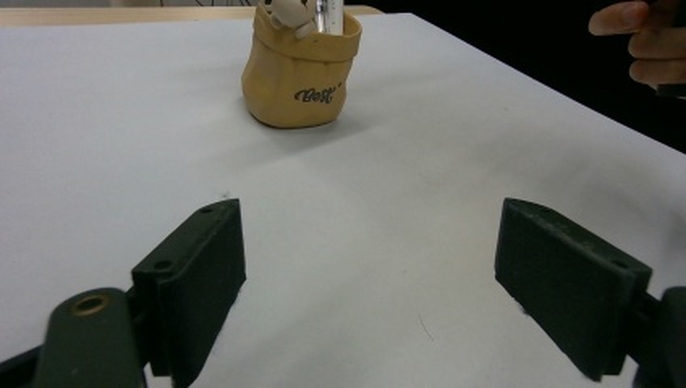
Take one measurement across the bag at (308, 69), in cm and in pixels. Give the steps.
Actual span ≈ 7.3 cm
Endpoints: (250, 57), (347, 78)
Span in pixels = √((347 - 250)² + (78 - 57)²) = 99 px
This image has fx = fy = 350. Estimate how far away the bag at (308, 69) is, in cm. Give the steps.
Distance from the camera = focal length · actual span / span in pixels = 350 · 7.3 / 99 = 25.8 cm
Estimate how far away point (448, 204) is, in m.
0.260
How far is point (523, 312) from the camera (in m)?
0.204
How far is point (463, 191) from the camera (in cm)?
27.7
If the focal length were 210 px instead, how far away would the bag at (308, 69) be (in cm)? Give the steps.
Distance from the camera = focal length · actual span / span in pixels = 210 · 7.3 / 99 = 15.5 cm
